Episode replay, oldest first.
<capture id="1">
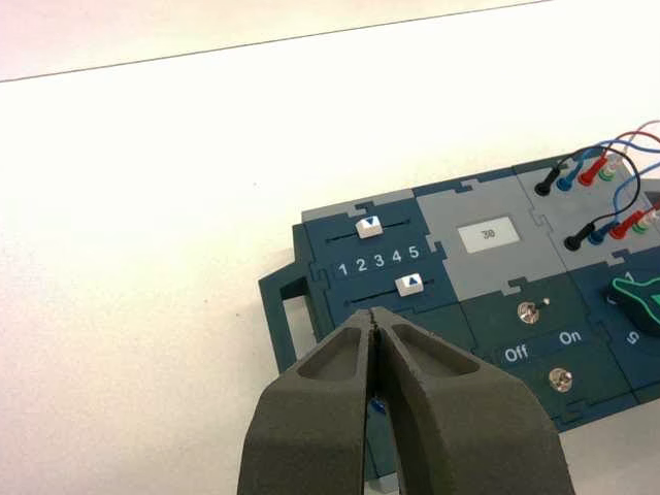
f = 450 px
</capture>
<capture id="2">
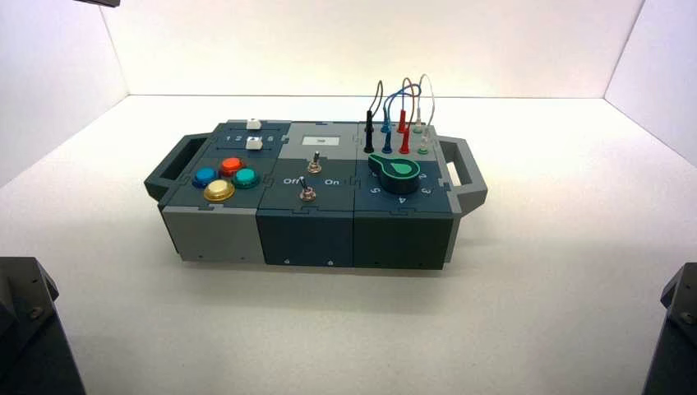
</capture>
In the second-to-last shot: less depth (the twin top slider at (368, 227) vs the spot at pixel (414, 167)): the twin top slider at (368, 227)
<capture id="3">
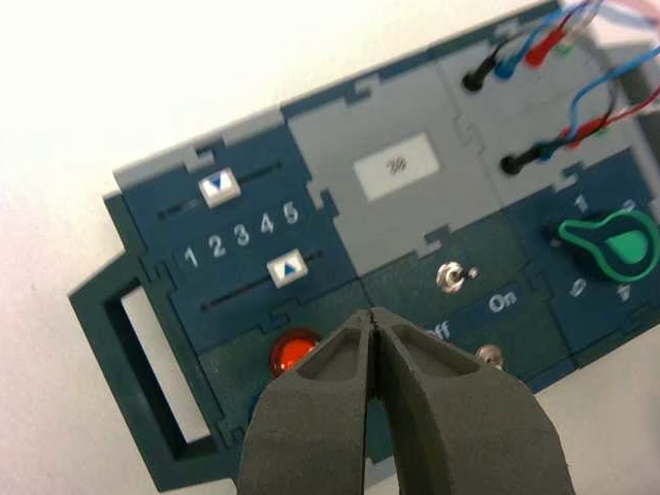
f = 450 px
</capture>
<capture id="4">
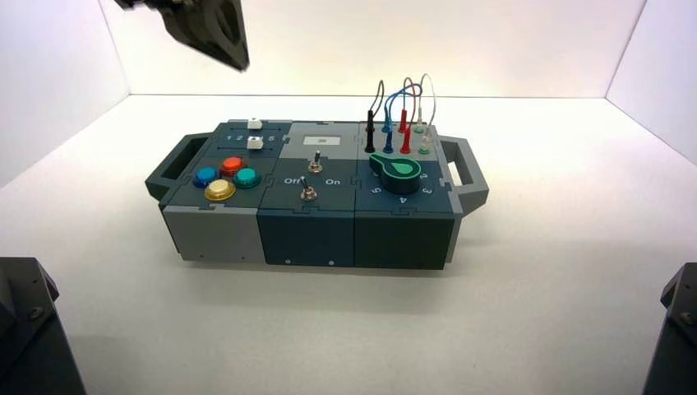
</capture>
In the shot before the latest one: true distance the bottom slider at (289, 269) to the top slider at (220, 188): 5.7 cm
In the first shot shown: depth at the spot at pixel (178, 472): 36.6 cm
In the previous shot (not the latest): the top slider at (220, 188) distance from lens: 23.8 cm
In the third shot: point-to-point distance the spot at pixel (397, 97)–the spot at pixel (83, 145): 23.1 cm
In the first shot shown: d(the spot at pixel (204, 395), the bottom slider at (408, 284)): 20.6 cm
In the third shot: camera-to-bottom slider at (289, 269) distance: 24.0 cm
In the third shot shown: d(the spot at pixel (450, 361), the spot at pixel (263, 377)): 17.3 cm
